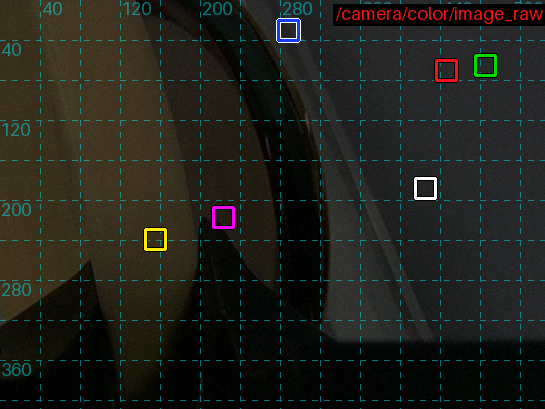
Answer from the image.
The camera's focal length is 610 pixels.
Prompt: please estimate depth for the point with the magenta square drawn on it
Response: roughly 9 inches

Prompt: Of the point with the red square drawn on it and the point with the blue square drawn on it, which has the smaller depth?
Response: the point with the red square drawn on it

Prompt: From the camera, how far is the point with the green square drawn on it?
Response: roughly 15 inches

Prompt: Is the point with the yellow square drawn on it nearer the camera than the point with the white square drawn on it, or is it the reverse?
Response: the point with the yellow square drawn on it

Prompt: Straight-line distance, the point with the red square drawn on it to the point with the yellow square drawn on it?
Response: roughly 14 inches

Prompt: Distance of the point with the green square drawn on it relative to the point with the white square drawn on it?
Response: roughly 4 inches

